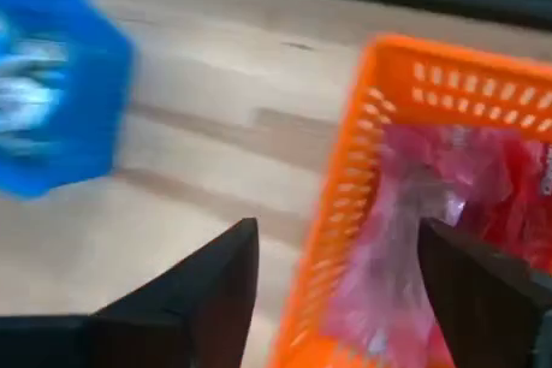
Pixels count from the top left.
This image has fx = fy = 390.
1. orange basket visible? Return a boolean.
true
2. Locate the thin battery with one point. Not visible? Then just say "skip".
skip
